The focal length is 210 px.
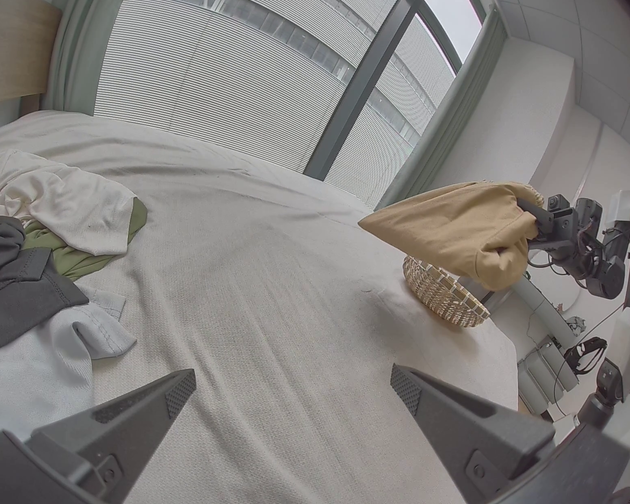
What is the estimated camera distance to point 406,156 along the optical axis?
167.5 centimetres

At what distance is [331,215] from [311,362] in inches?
22.05

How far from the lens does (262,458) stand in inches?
4.29

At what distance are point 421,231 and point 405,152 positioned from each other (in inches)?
67.07

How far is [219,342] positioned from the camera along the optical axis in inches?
6.89

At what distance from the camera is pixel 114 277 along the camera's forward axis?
156mm

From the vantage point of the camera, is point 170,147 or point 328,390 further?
point 170,147

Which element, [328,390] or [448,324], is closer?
[328,390]

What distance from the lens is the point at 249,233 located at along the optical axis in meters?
0.36

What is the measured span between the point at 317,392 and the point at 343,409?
3.4 cm

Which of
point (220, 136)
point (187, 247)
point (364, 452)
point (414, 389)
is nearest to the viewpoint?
point (414, 389)

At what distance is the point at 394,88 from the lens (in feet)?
4.11

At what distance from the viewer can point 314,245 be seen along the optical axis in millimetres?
450

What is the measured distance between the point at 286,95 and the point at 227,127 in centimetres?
39.4

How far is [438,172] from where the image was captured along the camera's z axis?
1.82 metres

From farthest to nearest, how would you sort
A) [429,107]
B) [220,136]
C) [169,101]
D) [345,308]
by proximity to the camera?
[429,107], [220,136], [169,101], [345,308]

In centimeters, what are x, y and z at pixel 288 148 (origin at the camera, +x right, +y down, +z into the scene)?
(-16.1, -67.3, 128.7)

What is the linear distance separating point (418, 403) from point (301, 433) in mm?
127

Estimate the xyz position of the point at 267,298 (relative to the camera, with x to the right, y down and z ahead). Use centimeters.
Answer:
(-6.0, 5.8, 25.7)

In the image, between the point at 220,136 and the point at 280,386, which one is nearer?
the point at 280,386

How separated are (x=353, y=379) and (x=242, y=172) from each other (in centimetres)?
65.5

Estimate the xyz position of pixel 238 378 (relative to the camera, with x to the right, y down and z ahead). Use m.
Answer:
(-0.064, 0.111, 0.156)

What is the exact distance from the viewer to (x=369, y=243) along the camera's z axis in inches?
26.73
